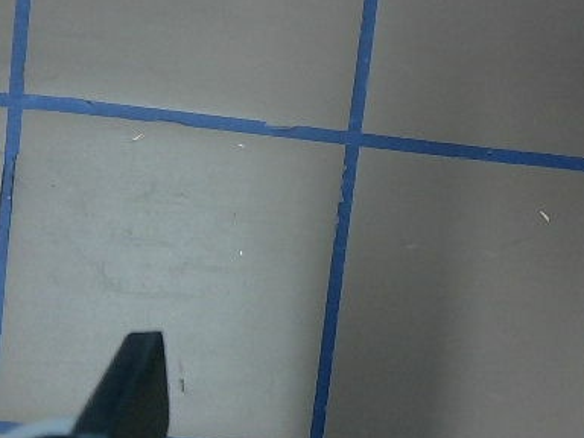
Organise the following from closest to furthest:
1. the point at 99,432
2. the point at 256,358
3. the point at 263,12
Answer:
the point at 99,432 < the point at 263,12 < the point at 256,358

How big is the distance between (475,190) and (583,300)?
0.384 feet

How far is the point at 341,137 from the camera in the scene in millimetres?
509

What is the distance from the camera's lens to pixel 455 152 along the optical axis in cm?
51.0

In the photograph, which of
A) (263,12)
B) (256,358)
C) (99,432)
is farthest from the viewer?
(256,358)

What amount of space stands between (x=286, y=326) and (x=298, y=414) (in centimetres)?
6.7

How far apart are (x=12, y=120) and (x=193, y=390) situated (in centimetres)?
23.3

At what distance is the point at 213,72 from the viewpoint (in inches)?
19.80

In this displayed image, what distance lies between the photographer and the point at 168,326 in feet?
1.74

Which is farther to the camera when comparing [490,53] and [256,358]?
[256,358]

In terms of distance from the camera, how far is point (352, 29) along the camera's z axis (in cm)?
49.8

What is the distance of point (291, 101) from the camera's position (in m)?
0.51

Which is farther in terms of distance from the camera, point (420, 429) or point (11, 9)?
point (420, 429)

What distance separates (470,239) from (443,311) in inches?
2.24

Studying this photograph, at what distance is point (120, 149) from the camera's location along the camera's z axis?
51.1 cm

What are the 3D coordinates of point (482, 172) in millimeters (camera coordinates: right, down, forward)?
(139, -34, 512)

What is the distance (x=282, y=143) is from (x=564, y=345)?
26.0 cm

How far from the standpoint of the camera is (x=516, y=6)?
49.4 centimetres

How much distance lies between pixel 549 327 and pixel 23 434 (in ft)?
1.30

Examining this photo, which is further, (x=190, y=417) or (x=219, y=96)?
(x=190, y=417)

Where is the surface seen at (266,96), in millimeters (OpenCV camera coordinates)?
(-18, -88, 505)

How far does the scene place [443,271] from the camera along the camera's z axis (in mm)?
522

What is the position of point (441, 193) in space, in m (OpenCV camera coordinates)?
(0.109, -0.018, 0.514)
